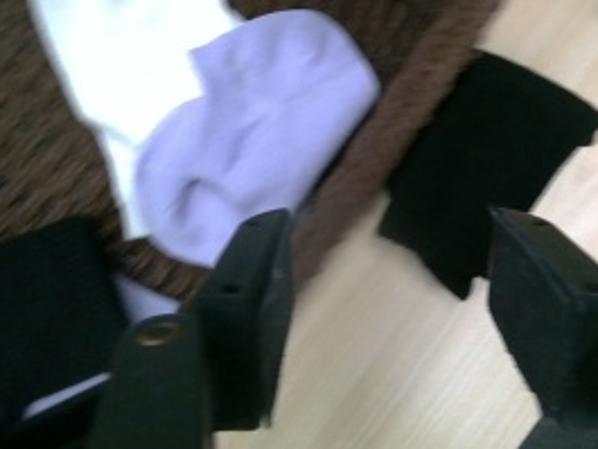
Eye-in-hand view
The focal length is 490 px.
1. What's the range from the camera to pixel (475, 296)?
about 27.3 cm
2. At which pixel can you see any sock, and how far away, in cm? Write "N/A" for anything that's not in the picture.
(240, 138), 21.5 cm
